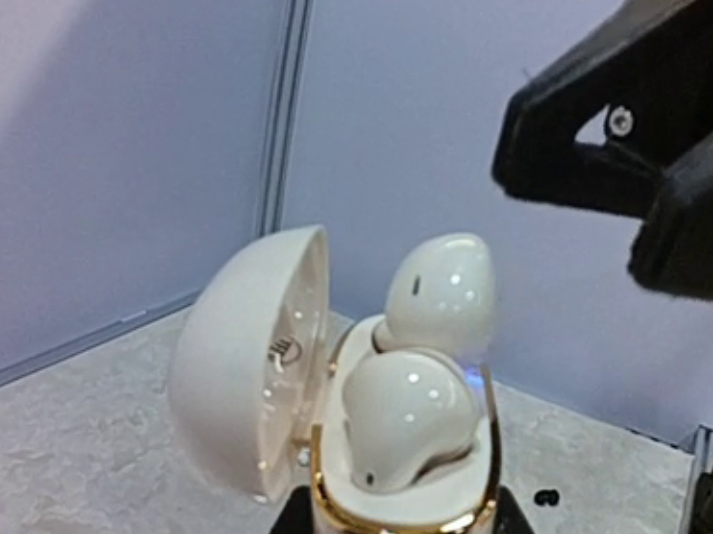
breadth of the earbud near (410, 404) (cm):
1.5
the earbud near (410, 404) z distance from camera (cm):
6.8
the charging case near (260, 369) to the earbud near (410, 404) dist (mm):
18
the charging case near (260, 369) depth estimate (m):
0.074
